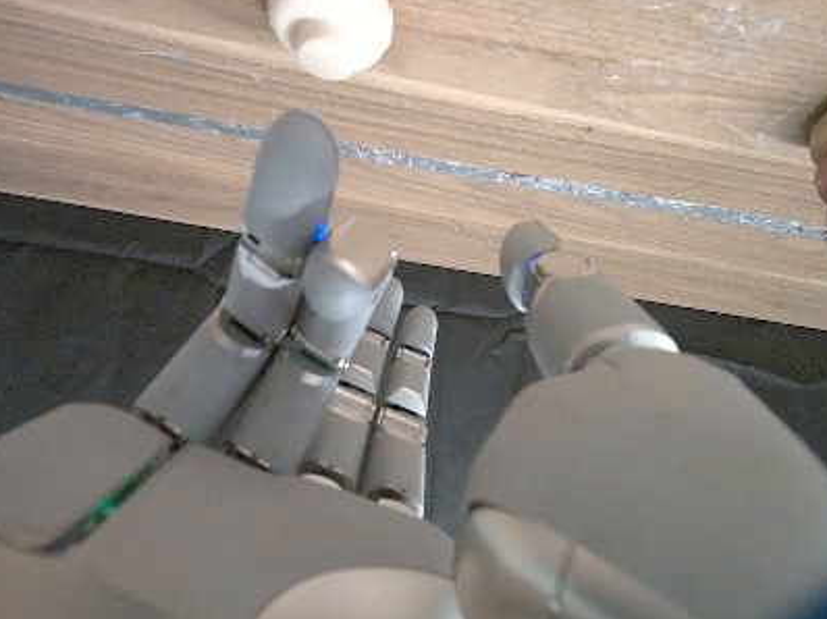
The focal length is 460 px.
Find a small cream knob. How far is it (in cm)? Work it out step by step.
Position in the image: (329, 9)
Opposite edges: (273, 28), (391, 28)
Apparent span = 391 - 273 = 118 px
Real span ~ 4.8 cm
Depth = focal length * real span / apparent span = 460 * 4.8 / 118 = 18.7 cm
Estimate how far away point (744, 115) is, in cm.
22.8
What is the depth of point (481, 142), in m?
0.286
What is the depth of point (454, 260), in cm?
54.0
